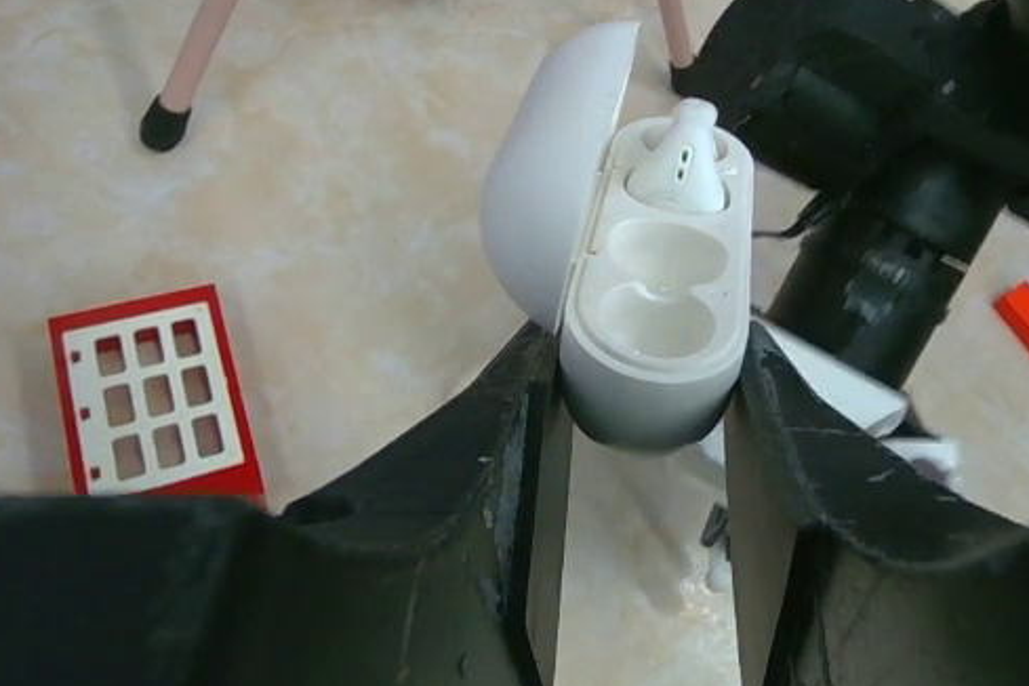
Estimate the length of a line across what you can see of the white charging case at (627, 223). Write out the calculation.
Physical size ~ 5.4 cm
Edge pixels: (541, 66), (725, 402)
Size in the image = sqrt((725 - 541)**2 + (402 - 66)**2) = 383 px
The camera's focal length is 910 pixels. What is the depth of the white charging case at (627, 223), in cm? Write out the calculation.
Distance from the camera = focal length * physical size / size in the image = 910 * 5.4 / 383 = 12.8 cm
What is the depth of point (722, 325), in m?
0.12
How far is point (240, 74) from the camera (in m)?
0.49
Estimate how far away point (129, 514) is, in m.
0.03
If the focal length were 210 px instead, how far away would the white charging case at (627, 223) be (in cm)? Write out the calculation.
Distance from the camera = focal length * physical size / size in the image = 210 * 5.4 / 383 = 3.0 cm
